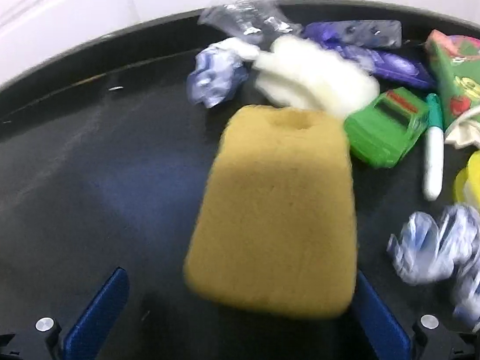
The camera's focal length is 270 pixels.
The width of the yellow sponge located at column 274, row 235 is 6.4 cm.
